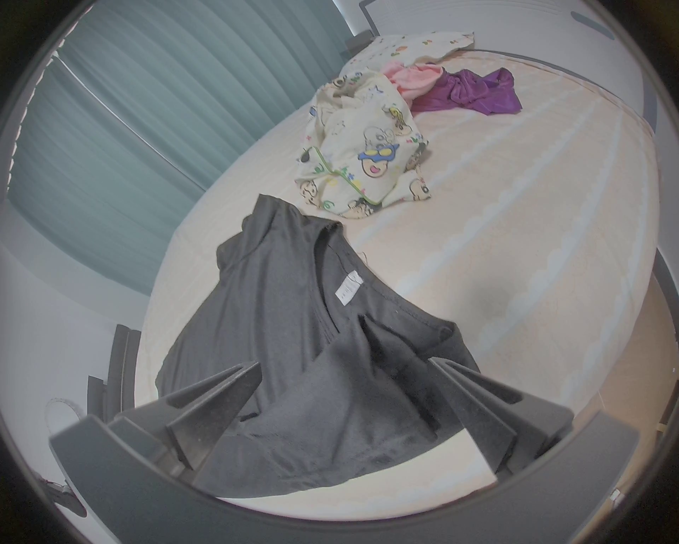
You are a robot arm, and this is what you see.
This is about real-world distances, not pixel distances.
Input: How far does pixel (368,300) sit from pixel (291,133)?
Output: Approx. 73.1 cm.
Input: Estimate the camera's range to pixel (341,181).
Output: Approx. 20.2 cm.
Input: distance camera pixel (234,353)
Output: Approx. 21.6 cm.
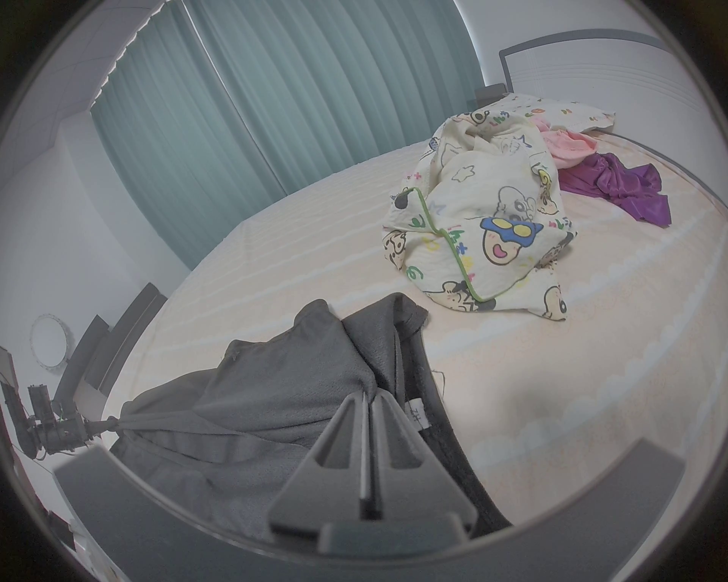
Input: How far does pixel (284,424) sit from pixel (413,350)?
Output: Approx. 10.8 cm.
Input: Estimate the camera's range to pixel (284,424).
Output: Approx. 11.8 cm.
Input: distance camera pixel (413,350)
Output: Approx. 13.5 cm.
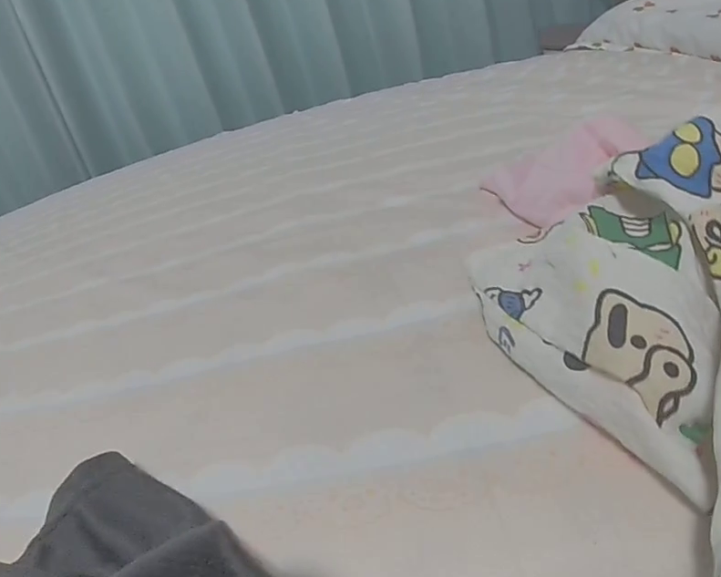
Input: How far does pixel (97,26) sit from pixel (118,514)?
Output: Approx. 143.6 cm.
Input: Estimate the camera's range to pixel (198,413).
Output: Approx. 18.6 cm.
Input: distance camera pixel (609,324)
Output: Approx. 14.3 cm.
